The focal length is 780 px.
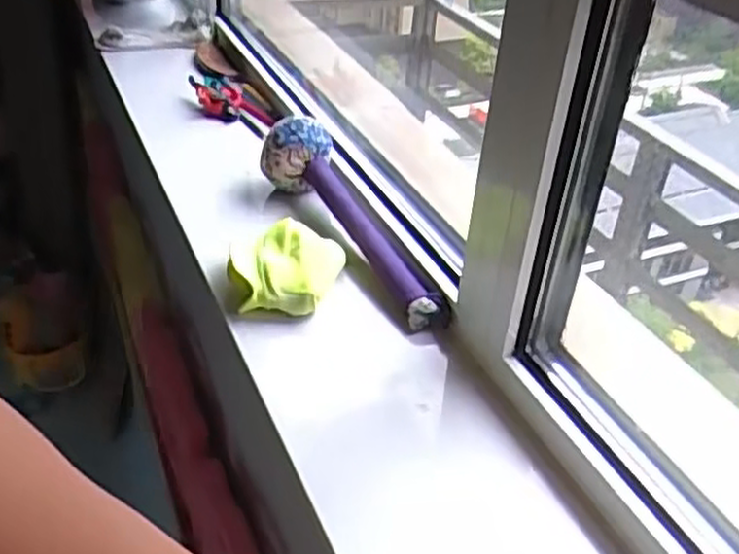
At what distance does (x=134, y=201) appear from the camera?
4.925ft

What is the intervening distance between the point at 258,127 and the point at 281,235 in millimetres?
327

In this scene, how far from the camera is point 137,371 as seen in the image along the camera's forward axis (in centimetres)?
160.3

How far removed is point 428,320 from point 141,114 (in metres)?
0.628

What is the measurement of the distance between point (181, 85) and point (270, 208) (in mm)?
321

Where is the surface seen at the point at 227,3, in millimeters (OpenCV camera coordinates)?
(-247, -475, 1341)

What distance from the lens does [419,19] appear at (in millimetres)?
1971

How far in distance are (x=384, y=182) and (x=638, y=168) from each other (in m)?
0.770

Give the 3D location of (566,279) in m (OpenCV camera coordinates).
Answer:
(0.156, 0.002, 0.622)

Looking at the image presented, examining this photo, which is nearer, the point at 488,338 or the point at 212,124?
the point at 488,338

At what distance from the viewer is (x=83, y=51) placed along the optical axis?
181.2cm

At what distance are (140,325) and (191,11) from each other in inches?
25.58

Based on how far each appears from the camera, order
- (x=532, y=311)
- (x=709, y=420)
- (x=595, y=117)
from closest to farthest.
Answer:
(x=595, y=117) → (x=532, y=311) → (x=709, y=420)

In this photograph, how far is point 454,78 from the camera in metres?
2.109

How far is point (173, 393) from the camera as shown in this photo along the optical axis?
1.518 m

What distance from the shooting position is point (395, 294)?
2.417 ft

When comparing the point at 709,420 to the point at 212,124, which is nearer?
the point at 709,420

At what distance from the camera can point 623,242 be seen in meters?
1.579

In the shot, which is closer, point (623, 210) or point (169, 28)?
point (169, 28)

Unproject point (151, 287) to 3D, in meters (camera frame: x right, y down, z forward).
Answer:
(-0.419, 0.020, 1.480)

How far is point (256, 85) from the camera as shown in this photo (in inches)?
41.40

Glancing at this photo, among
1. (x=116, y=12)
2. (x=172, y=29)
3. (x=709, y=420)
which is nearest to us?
(x=709, y=420)

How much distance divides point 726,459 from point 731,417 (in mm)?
44
